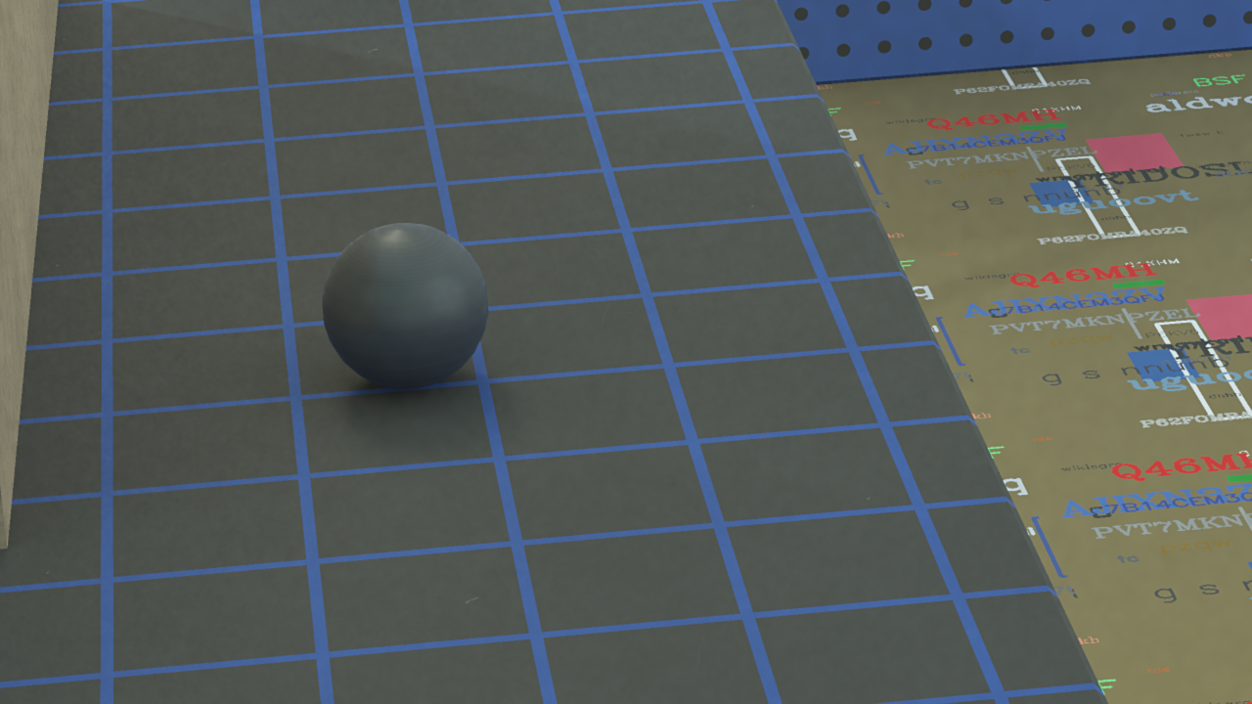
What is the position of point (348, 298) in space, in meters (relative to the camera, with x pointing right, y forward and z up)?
(-0.065, 0.979, 0.013)

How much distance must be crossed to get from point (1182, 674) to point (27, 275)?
121.6 centimetres

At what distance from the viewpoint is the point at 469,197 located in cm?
111.4

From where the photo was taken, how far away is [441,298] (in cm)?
97.7

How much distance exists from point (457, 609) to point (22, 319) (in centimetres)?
19.1

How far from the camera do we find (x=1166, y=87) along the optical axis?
2.997m

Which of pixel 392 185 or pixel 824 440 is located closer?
pixel 824 440

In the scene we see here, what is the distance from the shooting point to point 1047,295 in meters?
2.652

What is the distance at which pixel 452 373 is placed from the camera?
99.1 cm

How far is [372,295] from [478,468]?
0.052 metres

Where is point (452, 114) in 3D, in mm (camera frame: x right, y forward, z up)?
(-49, 1174, 67)

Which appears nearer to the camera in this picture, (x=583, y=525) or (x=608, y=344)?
(x=583, y=525)

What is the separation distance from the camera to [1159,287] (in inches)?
104.54

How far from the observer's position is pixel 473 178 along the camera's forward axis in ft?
3.698

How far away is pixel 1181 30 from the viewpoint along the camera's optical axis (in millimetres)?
3047

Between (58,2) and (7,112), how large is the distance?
0.256 meters

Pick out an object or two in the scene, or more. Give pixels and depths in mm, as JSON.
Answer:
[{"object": "ball", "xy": [405, 305], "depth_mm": 975}]
